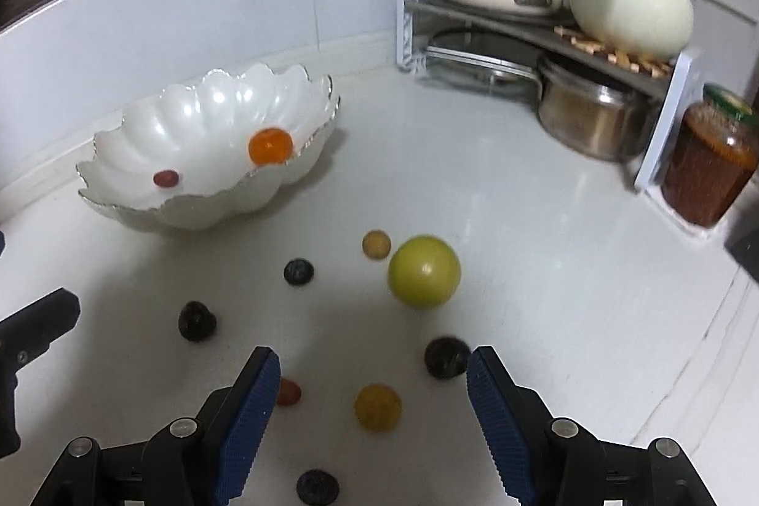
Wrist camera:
Comparing the white counter at (x=522, y=222) with the yellow round fruit at (x=377, y=406), the object at greater depth is the white counter.
In reality, the yellow round fruit at (x=377, y=406) is 3 centimetres wide.
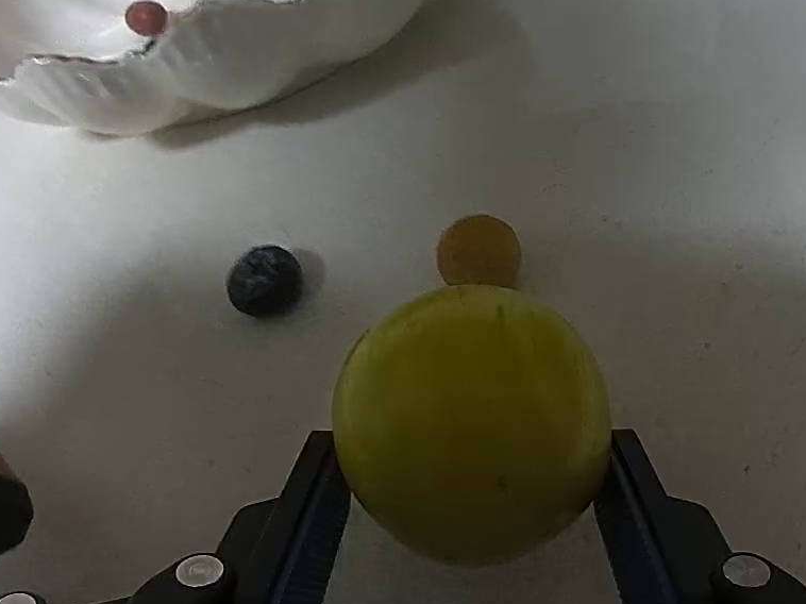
Comparing the dark blue berry at (x=263, y=280) with the round yellow-green fruit at (x=470, y=421), the object at greater depth is the dark blue berry.
In reality, the round yellow-green fruit at (x=470, y=421) is 5 centimetres wide.
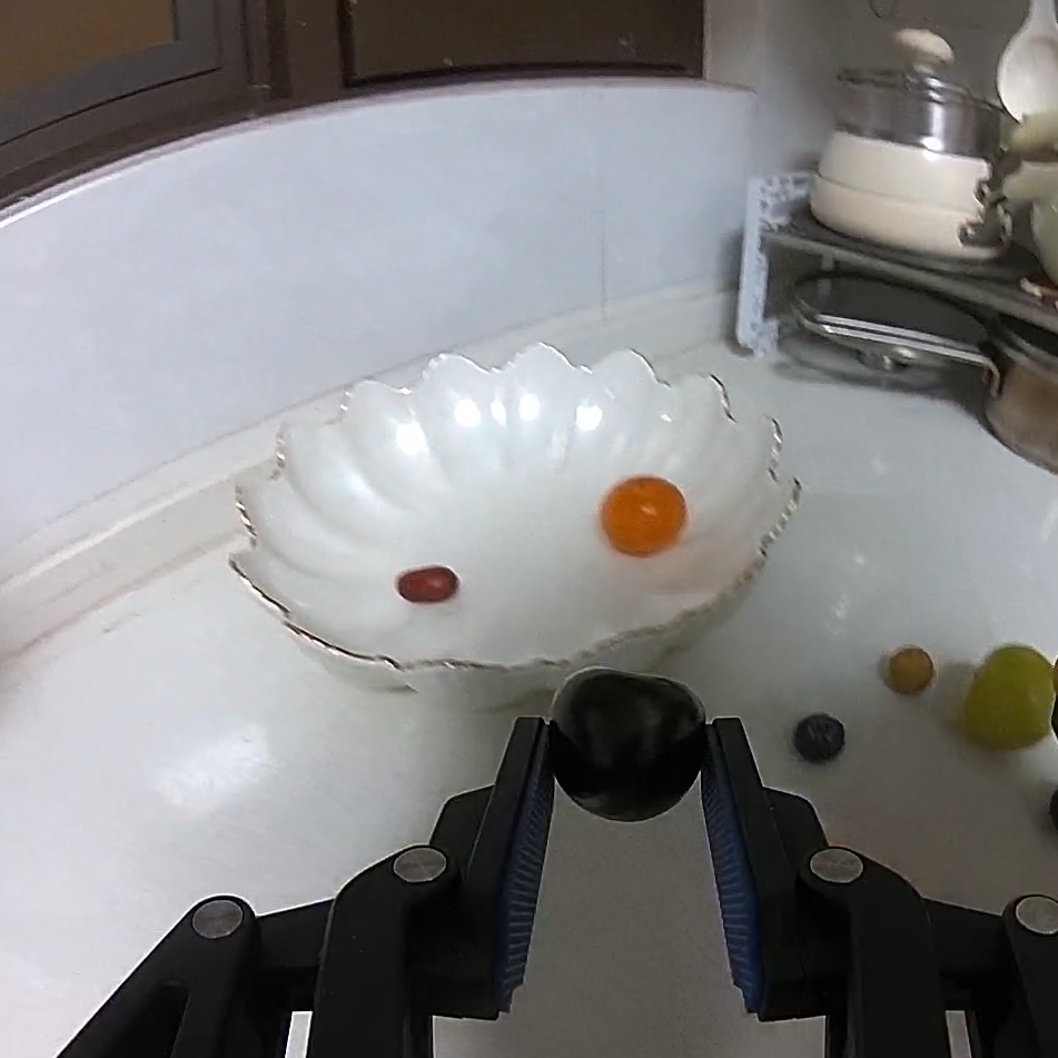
Comparing the white scalloped bowl at (x=367, y=520) with the dark plum at (x=628, y=744), the object at greater depth is the white scalloped bowl.
In reality, the dark plum at (x=628, y=744) is 3 centimetres wide.
